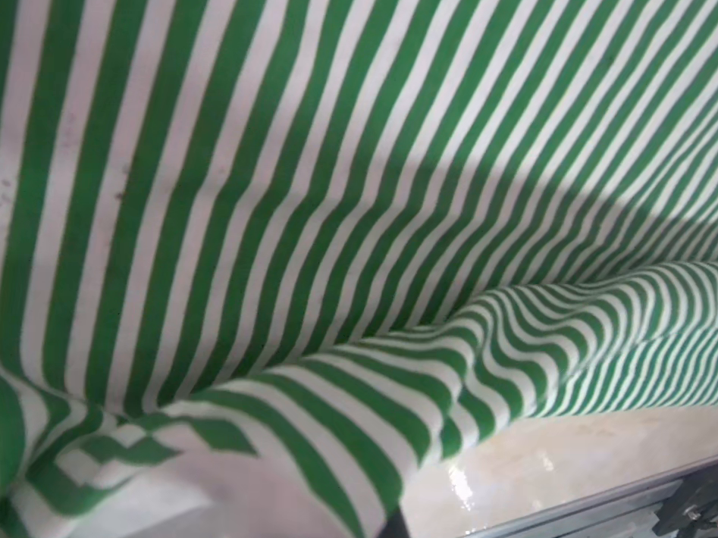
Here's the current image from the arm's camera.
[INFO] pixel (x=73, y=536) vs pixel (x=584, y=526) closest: Pixel (x=73, y=536)
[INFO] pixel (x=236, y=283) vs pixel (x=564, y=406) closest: Pixel (x=236, y=283)
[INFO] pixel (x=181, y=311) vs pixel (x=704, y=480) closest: Pixel (x=181, y=311)
